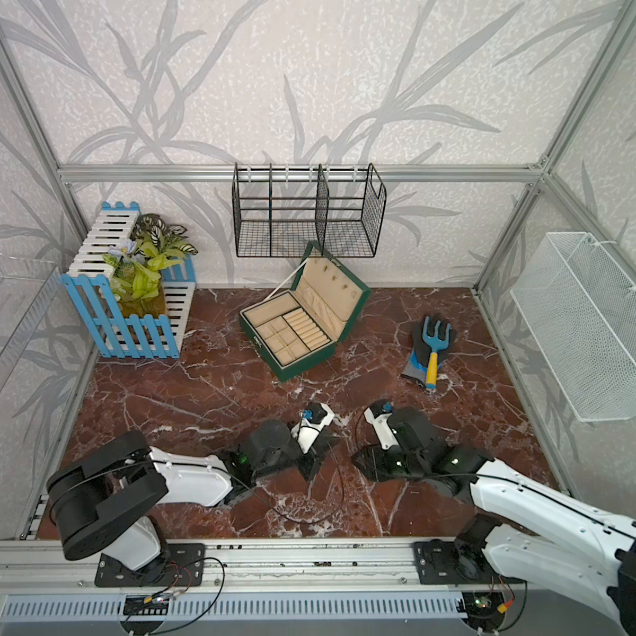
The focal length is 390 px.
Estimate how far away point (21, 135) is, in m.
0.852
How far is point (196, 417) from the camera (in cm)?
95.3
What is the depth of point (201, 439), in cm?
91.9
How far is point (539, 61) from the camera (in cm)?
80.1
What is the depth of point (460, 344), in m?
1.089
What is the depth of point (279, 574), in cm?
74.3
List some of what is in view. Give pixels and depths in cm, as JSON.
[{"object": "green jewelry box beige lining", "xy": [292, 329], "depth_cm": 105.2}, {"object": "blue yellow garden fork", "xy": [435, 342], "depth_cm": 107.3}, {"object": "artificial green plant", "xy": [136, 265], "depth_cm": 89.9}, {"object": "grey black garden glove", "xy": [415, 371], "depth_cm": 103.0}, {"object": "blue white picket fence planter", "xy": [88, 281], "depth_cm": 86.4}]
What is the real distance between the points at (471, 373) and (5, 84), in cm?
125.7
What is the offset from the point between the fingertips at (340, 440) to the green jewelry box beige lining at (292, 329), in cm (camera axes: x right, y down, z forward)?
-8.8, -21.8, 25.5
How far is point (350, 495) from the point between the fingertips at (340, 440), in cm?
14.0
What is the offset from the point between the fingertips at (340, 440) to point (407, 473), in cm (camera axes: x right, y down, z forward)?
10.4, 2.9, -9.9
